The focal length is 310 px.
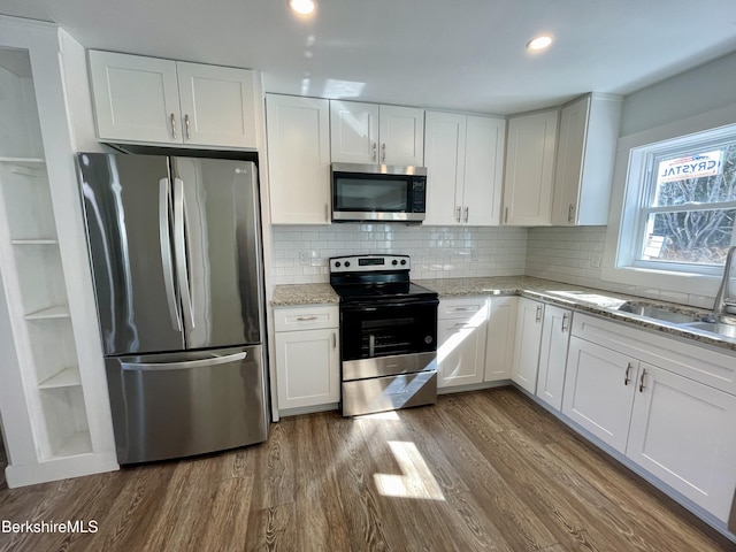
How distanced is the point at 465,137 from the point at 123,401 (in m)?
3.11

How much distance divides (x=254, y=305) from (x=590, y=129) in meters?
2.72

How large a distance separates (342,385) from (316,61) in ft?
7.11

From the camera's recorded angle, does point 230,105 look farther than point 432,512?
Yes

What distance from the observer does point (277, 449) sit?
2.03m

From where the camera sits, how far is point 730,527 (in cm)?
137

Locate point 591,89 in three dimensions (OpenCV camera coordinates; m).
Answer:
(1.60, -1.33, 2.18)

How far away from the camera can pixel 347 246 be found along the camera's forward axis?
279 cm

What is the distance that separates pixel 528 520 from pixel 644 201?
2.34 m

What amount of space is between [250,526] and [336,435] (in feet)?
2.50

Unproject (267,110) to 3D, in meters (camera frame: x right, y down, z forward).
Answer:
(-0.74, -1.21, 2.23)

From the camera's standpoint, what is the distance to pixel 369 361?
2322 millimetres

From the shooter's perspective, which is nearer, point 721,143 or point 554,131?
point 721,143

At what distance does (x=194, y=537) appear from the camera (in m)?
1.44

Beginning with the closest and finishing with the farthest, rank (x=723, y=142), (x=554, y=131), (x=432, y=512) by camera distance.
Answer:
1. (x=432, y=512)
2. (x=723, y=142)
3. (x=554, y=131)

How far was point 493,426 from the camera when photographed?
2.26 m

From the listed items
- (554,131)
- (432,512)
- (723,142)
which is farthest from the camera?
(554,131)

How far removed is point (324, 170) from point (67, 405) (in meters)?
2.31

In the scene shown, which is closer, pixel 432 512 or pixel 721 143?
pixel 432 512

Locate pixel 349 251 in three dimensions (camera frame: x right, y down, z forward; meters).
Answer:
(-0.17, -0.23, 2.79)

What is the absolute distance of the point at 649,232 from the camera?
231 cm

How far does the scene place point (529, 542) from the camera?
142 centimetres

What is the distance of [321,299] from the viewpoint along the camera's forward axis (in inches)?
86.7
